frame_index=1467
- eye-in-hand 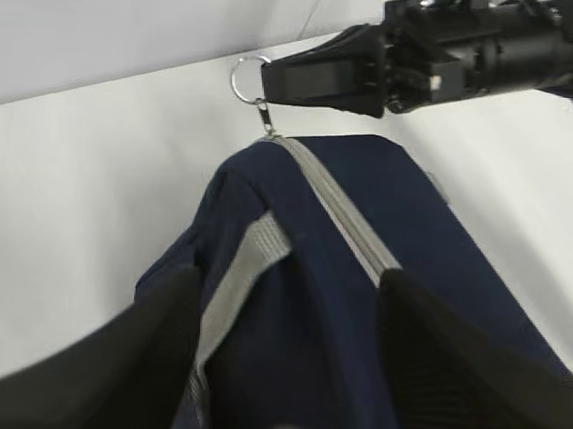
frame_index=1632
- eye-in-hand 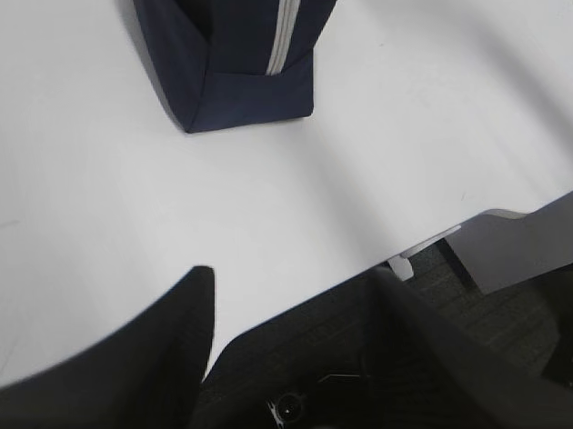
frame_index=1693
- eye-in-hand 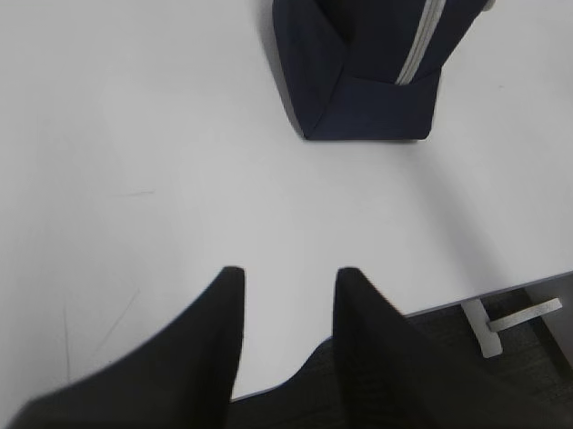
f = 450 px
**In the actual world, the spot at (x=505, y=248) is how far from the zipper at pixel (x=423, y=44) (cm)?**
21.3 cm

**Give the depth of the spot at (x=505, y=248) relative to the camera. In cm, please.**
43.6 cm

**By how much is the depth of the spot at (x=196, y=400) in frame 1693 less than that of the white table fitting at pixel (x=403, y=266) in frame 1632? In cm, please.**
124.3 cm

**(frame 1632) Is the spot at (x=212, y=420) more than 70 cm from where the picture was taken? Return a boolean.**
True

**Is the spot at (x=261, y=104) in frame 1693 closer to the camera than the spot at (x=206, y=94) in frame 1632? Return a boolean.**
False

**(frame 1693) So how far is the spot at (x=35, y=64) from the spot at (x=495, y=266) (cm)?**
49.0 cm

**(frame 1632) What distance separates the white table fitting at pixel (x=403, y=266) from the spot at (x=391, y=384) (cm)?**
125.1 cm

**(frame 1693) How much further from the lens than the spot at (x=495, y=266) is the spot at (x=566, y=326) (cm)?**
77.0 cm

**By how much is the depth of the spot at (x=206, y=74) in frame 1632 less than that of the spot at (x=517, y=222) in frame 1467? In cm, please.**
18.5 cm

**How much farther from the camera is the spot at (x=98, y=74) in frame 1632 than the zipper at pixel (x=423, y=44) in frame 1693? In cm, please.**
8.0 cm

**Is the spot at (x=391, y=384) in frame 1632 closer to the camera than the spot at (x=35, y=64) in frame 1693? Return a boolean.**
True

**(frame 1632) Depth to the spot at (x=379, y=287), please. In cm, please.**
10.6 cm

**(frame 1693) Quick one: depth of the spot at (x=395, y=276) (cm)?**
39.8 cm

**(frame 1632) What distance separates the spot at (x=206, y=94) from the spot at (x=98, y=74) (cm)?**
13.3 cm

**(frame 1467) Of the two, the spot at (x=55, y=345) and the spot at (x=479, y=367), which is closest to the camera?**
The spot at (x=479, y=367)

